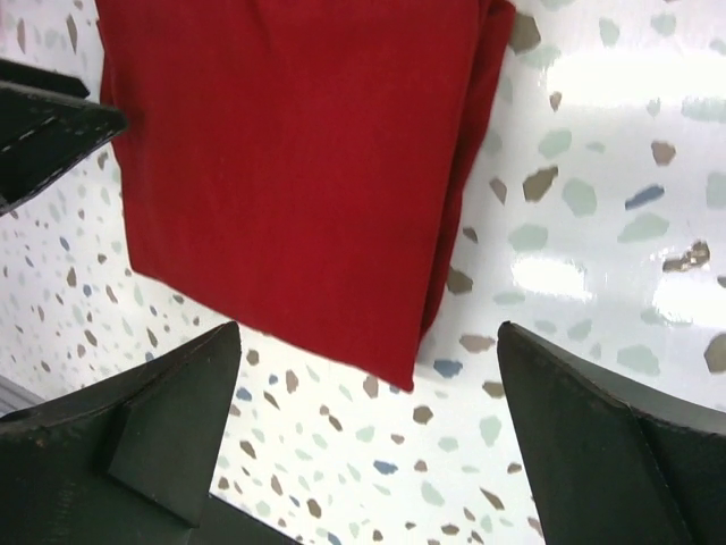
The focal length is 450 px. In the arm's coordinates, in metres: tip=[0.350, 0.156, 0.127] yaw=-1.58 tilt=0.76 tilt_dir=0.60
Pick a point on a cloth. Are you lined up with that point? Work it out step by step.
Cloth: pixel (298, 148)
Where the gripper would land if it went straight down: (470, 261)
Gap right in the image ≈ -0.097 m
Gap up in the image ≈ 0.061 m
Image right, in the arm's axes = (cos(yaw), sin(yaw)) = (cos(-1.58), sin(-1.58)) = (-0.009, -1.000)
Image up, in the arm's axes = (-sin(yaw), cos(yaw)) = (1.000, -0.009)
Move = gap right * image right + gap up * image up = -0.097 * (-0.009, -1.000) + 0.061 * (1.000, -0.009) = (0.062, 0.096) m
Target = tip + move = (0.350, 0.156) + (0.062, 0.096) = (0.412, 0.252) m
Distance to move = sqrt(0.062^2 + 0.096^2) = 0.114 m
Lined up (within 0.02 m)? 0.114 >= 0.02, so no
